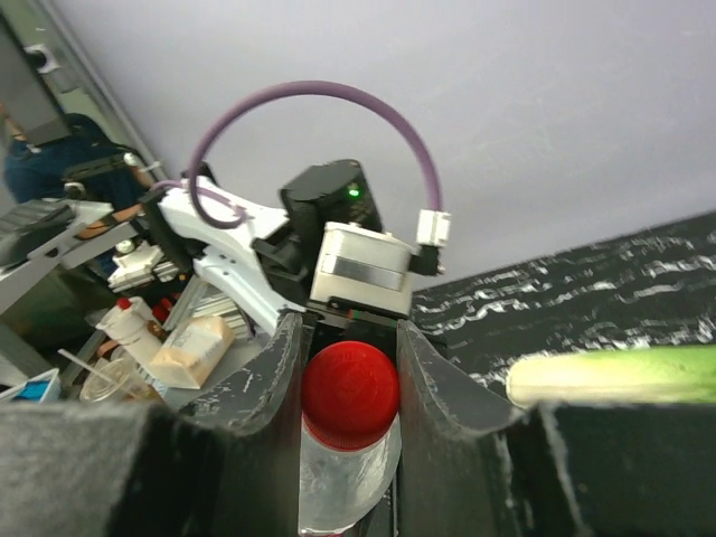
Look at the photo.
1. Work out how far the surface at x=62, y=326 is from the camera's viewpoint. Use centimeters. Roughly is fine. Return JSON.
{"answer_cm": 239}
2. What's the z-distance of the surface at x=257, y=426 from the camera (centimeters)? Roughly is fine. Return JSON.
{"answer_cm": 7}
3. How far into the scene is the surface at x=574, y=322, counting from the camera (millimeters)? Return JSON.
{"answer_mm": 626}
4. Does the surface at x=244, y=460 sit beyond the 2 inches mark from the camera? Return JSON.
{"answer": true}
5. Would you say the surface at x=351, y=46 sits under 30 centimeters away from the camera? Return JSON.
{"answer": false}
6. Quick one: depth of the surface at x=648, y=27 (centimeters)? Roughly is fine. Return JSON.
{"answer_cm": 60}
